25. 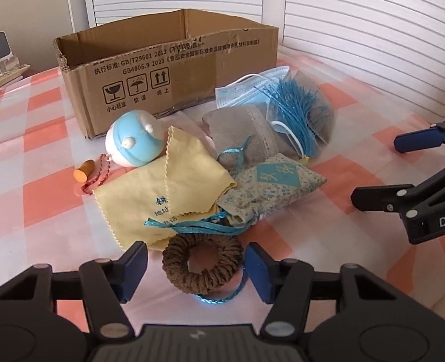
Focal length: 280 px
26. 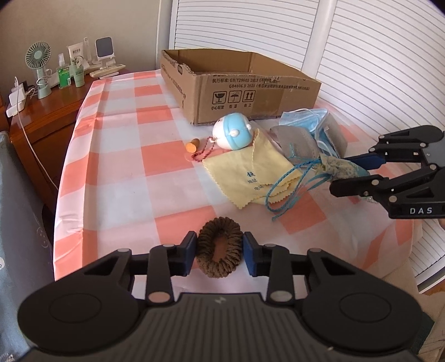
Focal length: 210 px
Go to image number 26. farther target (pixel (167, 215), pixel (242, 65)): pixel (242, 65)
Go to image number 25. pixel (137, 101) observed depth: 262 mm
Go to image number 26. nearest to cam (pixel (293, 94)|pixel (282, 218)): pixel (282, 218)
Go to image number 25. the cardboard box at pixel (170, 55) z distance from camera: 252 mm
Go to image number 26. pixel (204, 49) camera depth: 419 mm
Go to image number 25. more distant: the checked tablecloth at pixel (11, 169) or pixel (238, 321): the checked tablecloth at pixel (11, 169)
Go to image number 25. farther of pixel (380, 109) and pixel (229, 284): pixel (380, 109)
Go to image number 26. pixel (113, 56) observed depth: 560 mm
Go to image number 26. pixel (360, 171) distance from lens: 169 mm
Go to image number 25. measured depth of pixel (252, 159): 228 mm
